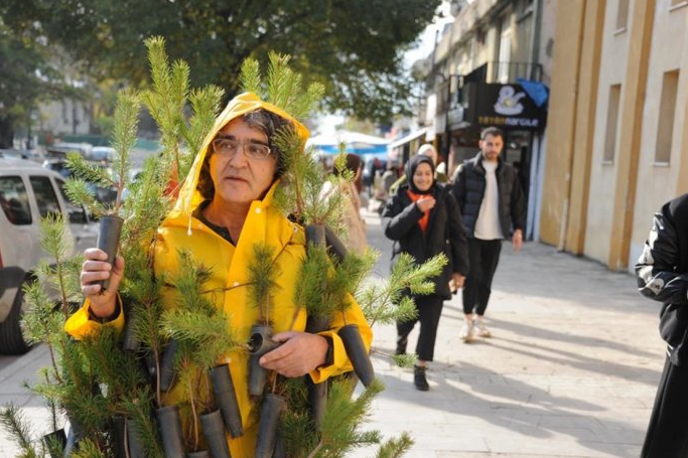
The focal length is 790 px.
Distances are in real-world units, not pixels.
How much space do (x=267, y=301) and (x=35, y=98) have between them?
40.5 metres

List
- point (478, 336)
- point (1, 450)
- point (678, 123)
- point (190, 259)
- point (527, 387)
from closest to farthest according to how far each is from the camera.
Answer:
point (190, 259)
point (1, 450)
point (527, 387)
point (478, 336)
point (678, 123)

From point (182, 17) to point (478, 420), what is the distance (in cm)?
1603

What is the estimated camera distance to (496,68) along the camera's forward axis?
25.9 m

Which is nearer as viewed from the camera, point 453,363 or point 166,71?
point 166,71

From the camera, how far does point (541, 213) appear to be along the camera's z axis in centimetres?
1910

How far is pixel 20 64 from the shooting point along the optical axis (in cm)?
3506

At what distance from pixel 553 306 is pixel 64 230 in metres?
8.72

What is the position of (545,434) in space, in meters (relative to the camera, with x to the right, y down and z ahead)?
(1.34, 1.37, 5.25)

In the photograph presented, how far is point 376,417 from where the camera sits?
17.7 ft

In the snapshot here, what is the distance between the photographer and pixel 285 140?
6.91 feet

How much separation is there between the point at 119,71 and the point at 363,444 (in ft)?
71.7

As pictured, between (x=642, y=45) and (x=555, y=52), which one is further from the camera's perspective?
(x=555, y=52)

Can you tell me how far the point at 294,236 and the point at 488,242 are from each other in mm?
5824

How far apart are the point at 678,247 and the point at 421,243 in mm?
2909

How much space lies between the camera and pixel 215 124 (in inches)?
86.4

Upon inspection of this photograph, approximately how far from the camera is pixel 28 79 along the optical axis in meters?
35.9

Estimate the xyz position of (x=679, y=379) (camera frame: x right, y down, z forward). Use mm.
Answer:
(1423, 641, 3350)

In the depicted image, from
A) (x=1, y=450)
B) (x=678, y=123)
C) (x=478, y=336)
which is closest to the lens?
(x=1, y=450)

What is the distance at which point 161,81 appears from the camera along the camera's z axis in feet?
7.15

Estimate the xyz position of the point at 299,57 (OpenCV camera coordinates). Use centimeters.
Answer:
(-119, -461, 2114)

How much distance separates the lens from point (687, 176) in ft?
37.0
